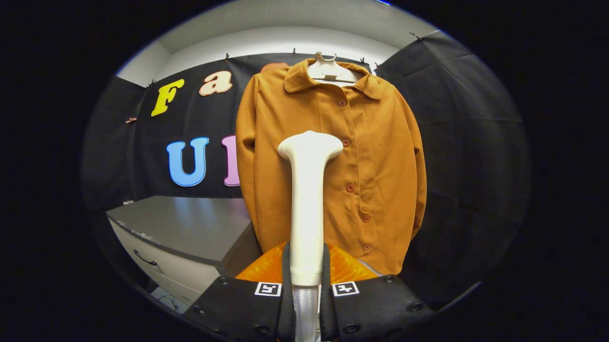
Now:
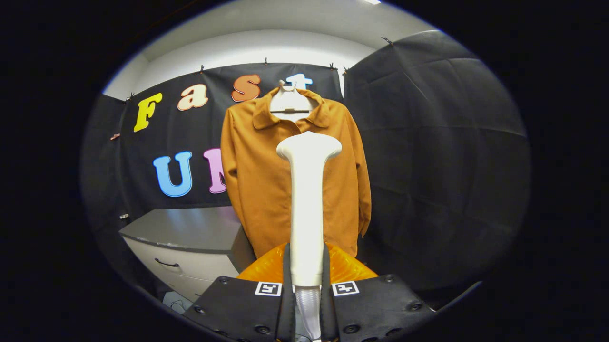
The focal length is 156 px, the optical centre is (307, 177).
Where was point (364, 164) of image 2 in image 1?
[421, 150]
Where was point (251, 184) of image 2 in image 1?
[272, 161]
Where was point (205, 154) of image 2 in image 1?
[224, 141]
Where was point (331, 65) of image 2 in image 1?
[362, 60]
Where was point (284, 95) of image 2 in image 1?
[322, 65]
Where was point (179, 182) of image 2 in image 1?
[191, 170]
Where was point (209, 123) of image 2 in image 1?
[231, 109]
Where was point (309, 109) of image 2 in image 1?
[353, 80]
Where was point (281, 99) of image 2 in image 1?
[319, 69]
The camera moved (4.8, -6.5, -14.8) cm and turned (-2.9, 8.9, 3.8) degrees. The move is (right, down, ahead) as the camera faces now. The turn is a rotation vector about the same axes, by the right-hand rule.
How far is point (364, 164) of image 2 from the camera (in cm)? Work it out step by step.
Match in image 1: (421, 150)
Lens distortion: too large to triangulate
Depth by eye: about 52.9 cm
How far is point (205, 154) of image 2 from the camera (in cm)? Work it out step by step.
Match in image 1: (224, 141)
Lens distortion: too large to triangulate
Depth by eye: about 84.7 cm
